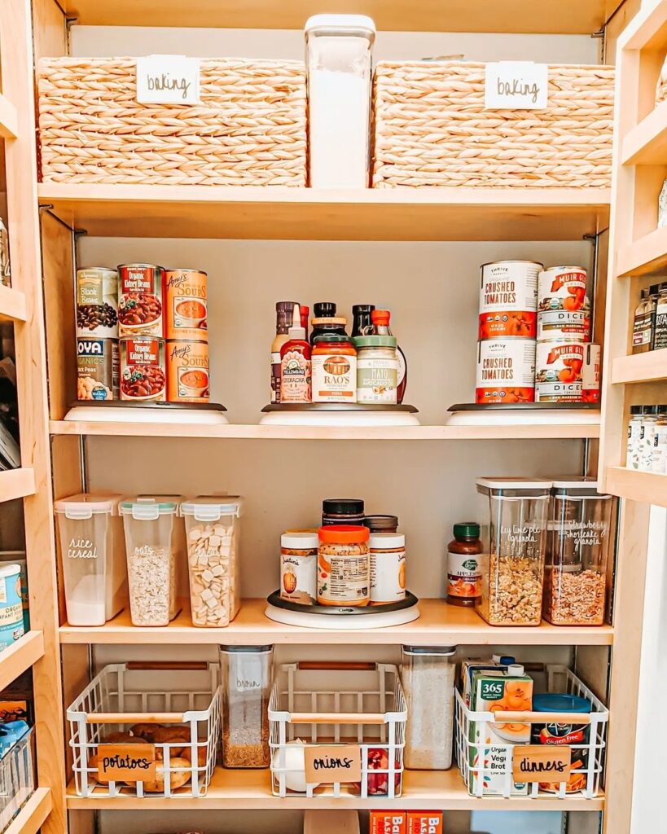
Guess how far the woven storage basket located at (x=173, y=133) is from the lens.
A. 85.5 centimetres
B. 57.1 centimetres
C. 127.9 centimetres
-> C
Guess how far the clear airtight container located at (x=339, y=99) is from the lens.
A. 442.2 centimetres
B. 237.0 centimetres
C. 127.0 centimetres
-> C
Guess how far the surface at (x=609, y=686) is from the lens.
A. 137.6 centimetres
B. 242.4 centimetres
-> A
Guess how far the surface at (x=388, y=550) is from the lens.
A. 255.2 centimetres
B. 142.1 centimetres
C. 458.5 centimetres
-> B
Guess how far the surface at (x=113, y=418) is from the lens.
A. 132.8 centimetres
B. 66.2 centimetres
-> A
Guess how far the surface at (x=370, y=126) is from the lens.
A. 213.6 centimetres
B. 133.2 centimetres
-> B
